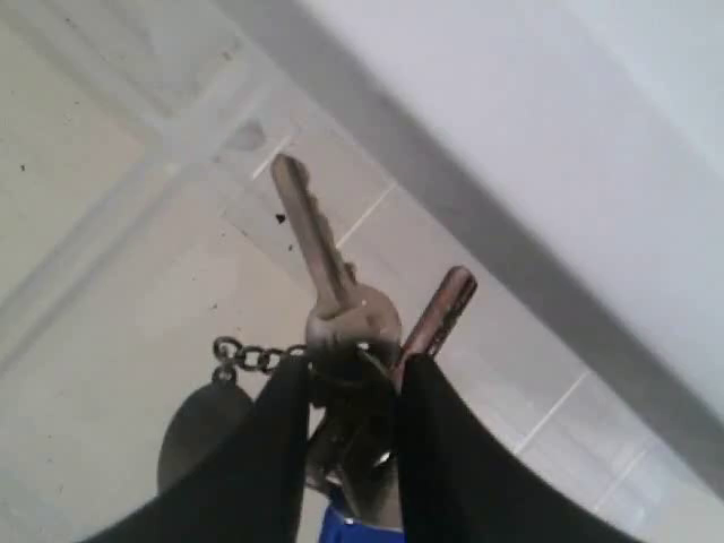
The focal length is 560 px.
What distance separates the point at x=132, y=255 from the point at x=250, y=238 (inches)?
Around 2.1 in.
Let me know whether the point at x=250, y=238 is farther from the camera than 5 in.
Yes.
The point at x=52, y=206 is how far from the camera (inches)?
Around 9.7 in.
